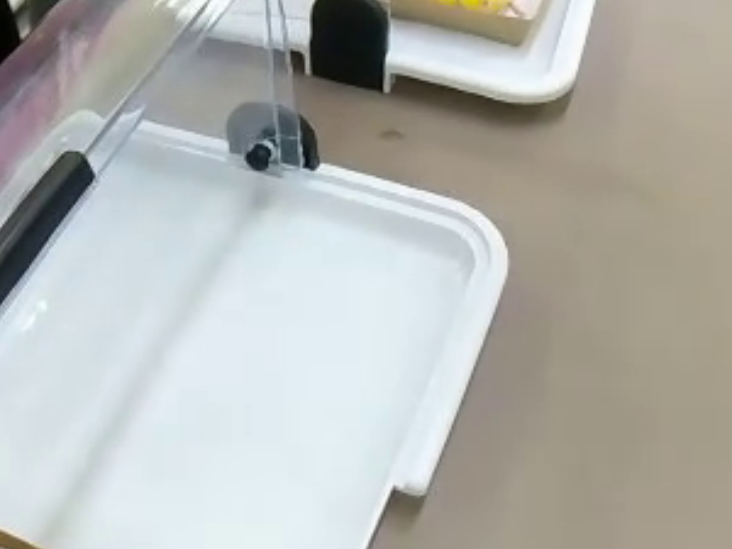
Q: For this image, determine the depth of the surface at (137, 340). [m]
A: 0.478 m
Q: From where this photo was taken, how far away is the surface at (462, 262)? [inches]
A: 20.0 in
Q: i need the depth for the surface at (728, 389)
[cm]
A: 47.8 cm
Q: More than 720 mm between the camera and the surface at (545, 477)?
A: No
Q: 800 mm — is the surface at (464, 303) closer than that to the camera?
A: Yes
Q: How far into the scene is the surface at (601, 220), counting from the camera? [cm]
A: 55.0 cm
